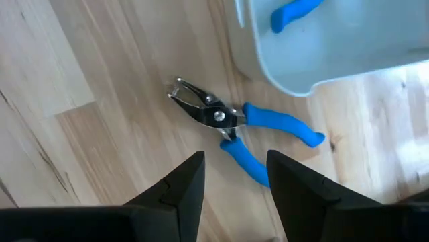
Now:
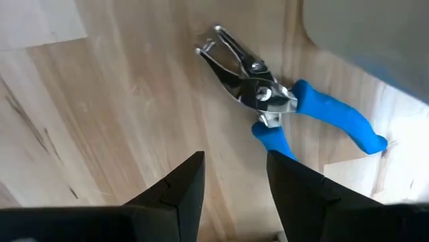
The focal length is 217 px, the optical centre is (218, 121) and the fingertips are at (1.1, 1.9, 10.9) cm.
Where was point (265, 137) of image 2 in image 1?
[230, 148]
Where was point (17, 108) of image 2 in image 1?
[46, 160]
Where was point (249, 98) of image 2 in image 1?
[211, 121]
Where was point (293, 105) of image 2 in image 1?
[242, 120]
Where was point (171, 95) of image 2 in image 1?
[157, 130]
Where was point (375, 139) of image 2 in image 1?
[314, 135]
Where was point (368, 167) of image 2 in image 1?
[326, 162]
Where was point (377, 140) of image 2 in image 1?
[316, 135]
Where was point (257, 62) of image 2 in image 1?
[209, 95]
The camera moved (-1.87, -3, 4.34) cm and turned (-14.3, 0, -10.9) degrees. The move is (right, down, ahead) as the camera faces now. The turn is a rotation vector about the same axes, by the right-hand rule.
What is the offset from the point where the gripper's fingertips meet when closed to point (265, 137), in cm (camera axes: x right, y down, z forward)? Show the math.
In image 1: (230, 148)
Lens distortion: small
Corrected for the turn = (230, 148) rotated by (14.3, 0, 10.9) degrees = (230, 96)
Shift in y = 96 - 137 = -41 px
Pixels from centre = 96 - 121 = -25 px
Depth = (focal length * move down - pixels from centre * move ahead) / shift = (217 * (-3) - (-25) * 4.34) / (-41) = (-651 - (-108.5)) / (-41) = -542.5 / (-41) = 13.2 cm
Right of the camera = (x - centre x) * depth / focal length = (265 - 218) * 13.2 / 217 = 2.9 cm
Down from the camera = (y - centre y) * depth / focal length = (137 - 121) * 13.2 / 217 = 1.0 cm
Offset = (right, down, depth) - fingertips = (2.9, 1.0, 13.2) - (1.1, 1.9, 10.9) = (1.8, -0.9, 2.3) cm
Between the fingers? no
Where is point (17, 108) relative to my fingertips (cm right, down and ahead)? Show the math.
In image 1: (46, 160)
Lens distortion: small
Corrected for the turn = (46, 160) rotated by (14.3, 0, 10.9) degrees = (46, 72)
Shift in y = 72 - 108 = -36 px
Pixels from centre = 72 - 121 = -49 px
Depth = (focal length * move down - pixels from centre * move ahead) / shift = (217 * (-3) - (-49) * 4.34) / (-36) = (-651 - (-212.66)) / (-36) = -438.34 / (-36) = 12.2 cm
Right of the camera: about -11.5 cm
Down from the camera: about -0.8 cm
Offset = (right, down, depth) - fingertips = (-11.5, -0.8, 12.2) - (1.1, 1.9, 10.9) = (-12.6, -2.7, 1.3) cm
Between the fingers? no
